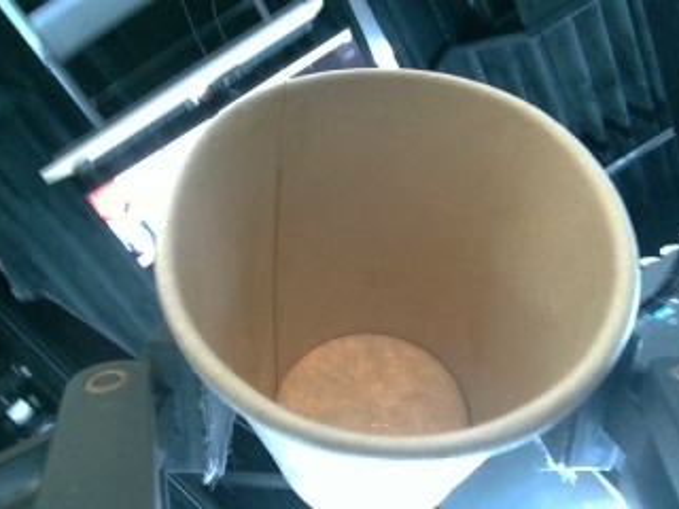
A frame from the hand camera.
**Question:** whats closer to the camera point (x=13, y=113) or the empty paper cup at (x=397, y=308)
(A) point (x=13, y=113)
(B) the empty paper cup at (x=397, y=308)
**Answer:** (B)

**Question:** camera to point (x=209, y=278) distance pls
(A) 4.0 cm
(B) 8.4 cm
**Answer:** (B)

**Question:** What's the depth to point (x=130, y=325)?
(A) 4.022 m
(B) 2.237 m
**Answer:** (B)

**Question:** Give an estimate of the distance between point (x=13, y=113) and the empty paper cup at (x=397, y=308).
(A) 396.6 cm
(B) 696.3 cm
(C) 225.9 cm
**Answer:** (C)

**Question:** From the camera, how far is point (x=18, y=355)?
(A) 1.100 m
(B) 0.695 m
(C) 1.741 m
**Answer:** (A)

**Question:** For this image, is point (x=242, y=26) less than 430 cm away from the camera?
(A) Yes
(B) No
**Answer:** (A)

